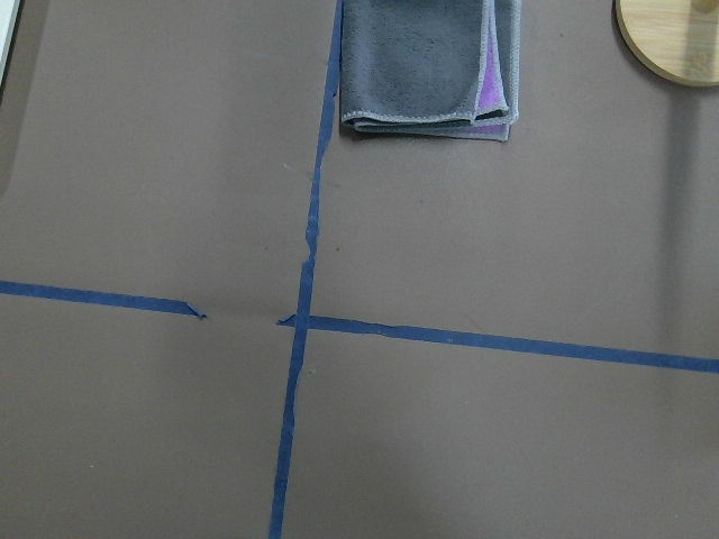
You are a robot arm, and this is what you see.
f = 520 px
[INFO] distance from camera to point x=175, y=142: 41.0 centimetres
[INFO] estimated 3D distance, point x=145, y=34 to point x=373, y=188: 22.4 centimetres
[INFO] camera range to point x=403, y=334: 39.3 centimetres
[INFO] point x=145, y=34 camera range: 41.8 centimetres
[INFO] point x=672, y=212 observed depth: 39.4 centimetres
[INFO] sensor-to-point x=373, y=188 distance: 40.3 centimetres
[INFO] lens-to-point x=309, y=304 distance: 39.7 centimetres
